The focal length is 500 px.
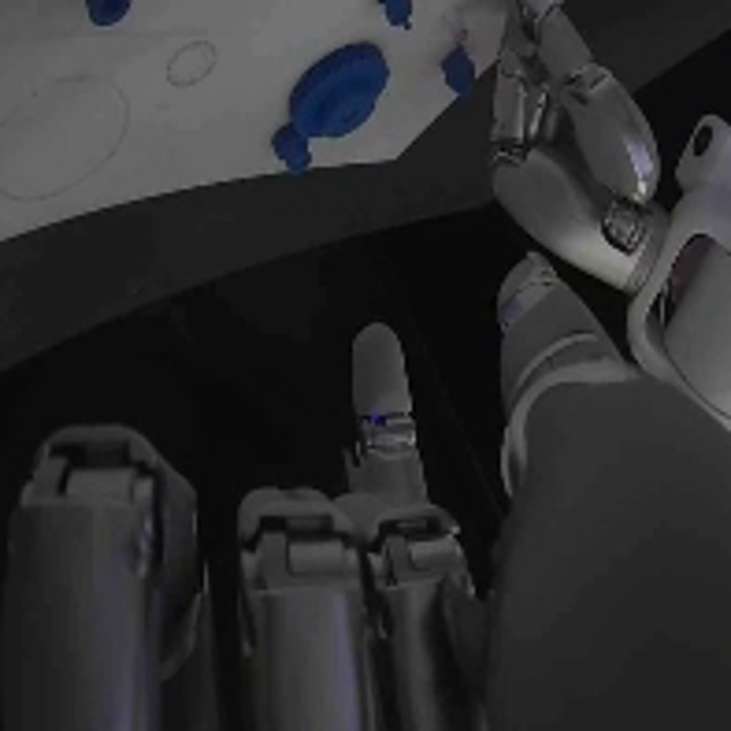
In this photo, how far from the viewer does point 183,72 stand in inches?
8.26

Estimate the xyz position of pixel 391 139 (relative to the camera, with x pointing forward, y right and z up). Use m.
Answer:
(0.407, 0.017, 0.151)

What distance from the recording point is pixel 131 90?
19.9 cm

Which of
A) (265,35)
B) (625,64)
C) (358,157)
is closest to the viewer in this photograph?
(265,35)

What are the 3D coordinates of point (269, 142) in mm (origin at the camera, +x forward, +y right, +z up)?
(307, -63, 111)

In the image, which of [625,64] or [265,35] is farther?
[625,64]

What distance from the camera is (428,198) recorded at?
641 mm

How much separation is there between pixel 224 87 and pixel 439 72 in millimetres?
170

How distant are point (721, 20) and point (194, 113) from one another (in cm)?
63.0

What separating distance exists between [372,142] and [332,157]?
3.8cm

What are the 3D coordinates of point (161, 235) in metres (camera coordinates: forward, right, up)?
(0.330, -0.140, 0.071)

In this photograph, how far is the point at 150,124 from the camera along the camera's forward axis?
0.740 ft

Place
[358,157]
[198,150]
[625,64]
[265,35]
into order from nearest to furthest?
[265,35], [198,150], [358,157], [625,64]

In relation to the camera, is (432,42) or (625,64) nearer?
(432,42)

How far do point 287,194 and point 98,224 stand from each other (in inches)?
6.43

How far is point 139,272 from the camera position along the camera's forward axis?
0.357 m

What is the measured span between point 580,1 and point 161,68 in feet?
1.005

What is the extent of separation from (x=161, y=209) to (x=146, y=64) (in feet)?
0.388

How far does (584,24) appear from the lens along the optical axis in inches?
14.57

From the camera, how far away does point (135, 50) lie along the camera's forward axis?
18.1 cm

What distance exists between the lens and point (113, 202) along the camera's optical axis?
25.8cm

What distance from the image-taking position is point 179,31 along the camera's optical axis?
0.178 meters
